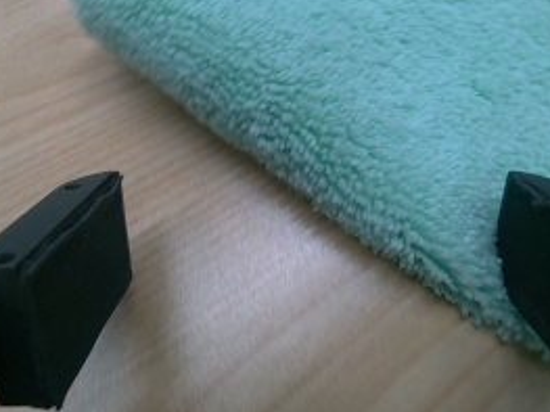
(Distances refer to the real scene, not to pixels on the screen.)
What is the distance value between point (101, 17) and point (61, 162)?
38mm

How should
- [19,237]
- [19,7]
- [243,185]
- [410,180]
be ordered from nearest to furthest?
[19,237] < [410,180] < [243,185] < [19,7]

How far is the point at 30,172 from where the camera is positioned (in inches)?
4.63

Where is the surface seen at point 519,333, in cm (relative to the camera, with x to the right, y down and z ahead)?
(5.0, 2.6, 9.1)

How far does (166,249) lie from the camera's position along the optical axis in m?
0.107

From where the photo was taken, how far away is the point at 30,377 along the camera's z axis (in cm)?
6.7

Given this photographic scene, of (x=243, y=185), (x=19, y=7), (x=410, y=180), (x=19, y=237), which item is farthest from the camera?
(x=19, y=7)

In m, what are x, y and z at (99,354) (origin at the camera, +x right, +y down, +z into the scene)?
(-0.038, 0.032, 0.098)

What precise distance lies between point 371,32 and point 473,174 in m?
0.041

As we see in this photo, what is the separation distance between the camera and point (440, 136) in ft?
0.324

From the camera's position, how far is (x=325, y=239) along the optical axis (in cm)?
10.7

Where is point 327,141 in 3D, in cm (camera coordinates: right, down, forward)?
(1.1, -1.4, 9.5)

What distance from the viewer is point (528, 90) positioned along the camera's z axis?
0.348ft

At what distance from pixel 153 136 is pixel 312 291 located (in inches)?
2.29

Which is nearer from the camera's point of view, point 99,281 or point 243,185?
point 99,281

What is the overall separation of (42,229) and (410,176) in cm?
6.9

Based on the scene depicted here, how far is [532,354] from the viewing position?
0.307ft

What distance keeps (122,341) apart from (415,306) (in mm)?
65

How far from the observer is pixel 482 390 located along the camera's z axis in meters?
0.092

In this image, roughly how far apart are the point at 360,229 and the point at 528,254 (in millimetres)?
32

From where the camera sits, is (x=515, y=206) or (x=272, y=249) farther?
(x=272, y=249)

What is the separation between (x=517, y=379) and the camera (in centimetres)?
9.3

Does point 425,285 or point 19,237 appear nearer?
point 19,237
